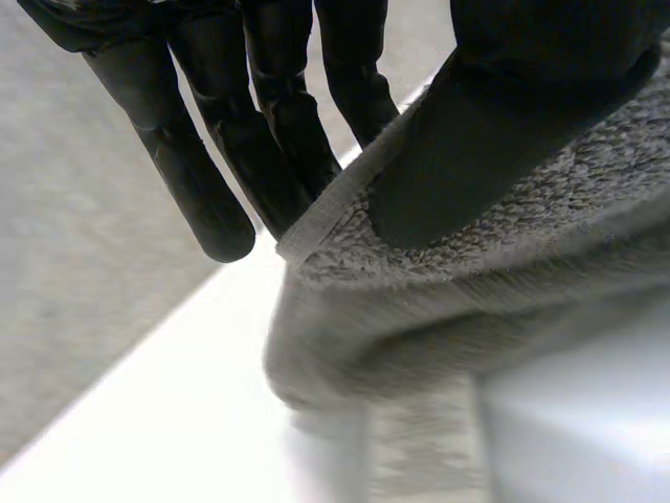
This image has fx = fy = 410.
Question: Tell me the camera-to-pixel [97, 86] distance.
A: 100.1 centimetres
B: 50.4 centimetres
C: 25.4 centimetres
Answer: B

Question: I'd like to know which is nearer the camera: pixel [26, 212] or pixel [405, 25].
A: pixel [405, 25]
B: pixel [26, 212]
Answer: B

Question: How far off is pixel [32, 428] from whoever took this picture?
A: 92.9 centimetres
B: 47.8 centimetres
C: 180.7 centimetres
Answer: B

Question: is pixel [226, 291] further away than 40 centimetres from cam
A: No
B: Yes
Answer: B

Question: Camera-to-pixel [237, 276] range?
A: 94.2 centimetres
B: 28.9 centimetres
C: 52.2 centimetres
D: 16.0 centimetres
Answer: C

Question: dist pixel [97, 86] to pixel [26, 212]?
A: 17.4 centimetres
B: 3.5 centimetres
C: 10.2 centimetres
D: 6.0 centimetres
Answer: A

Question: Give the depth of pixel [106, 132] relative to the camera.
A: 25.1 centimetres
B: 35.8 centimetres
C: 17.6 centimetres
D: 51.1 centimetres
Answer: D

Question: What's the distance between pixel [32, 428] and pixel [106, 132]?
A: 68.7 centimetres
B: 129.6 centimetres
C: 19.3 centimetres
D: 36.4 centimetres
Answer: D

